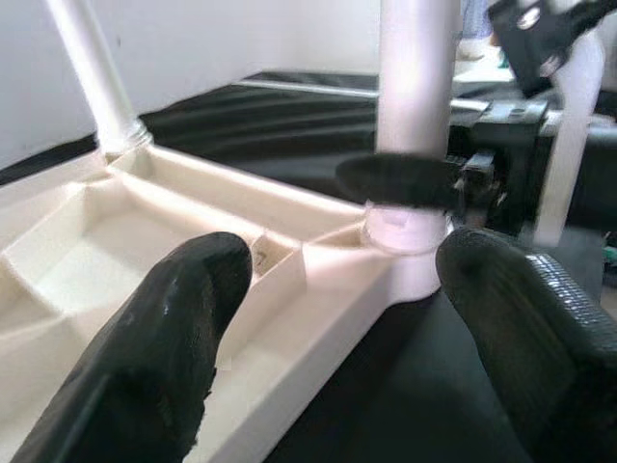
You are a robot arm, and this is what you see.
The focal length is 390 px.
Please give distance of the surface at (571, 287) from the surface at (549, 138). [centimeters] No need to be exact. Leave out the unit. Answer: 11
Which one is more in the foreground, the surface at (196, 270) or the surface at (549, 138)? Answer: surface at (196, 270)
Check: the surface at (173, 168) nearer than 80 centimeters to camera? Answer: yes
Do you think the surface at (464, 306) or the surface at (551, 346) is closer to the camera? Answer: surface at (551, 346)
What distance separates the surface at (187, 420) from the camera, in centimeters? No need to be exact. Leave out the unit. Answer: 7
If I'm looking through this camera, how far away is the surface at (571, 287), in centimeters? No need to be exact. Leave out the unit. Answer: 7
